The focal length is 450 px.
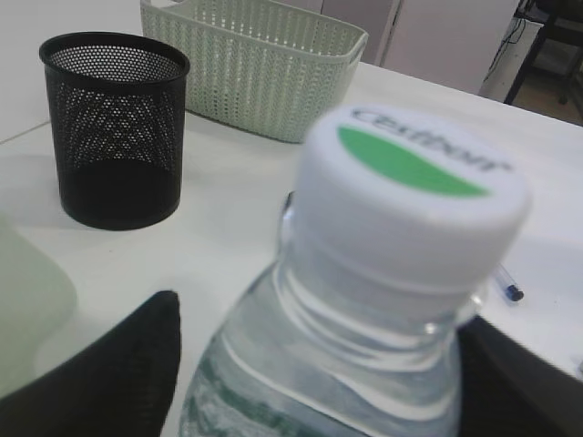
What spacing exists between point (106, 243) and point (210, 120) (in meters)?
0.20

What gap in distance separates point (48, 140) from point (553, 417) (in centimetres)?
38.3

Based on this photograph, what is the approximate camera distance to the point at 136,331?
9.4 cm

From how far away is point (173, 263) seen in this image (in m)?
0.28

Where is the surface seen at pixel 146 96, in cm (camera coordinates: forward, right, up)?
(24.5, -8.0, 5.9)

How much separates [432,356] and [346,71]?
334 millimetres

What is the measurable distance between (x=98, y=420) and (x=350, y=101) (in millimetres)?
523

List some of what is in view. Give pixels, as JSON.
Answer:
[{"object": "water bottle", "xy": [364, 300]}]

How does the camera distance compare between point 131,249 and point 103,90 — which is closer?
point 103,90

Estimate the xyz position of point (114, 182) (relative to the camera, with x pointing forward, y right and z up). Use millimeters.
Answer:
(270, -107, 13)

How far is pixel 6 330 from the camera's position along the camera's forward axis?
0.711 ft

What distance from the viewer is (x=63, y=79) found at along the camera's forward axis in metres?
0.23

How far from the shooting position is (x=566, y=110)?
10.280 feet

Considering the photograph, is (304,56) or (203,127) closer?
(304,56)

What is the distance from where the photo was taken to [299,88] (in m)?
0.39

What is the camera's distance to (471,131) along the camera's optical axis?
0.55 m

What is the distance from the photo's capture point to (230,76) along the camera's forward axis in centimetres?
40.0
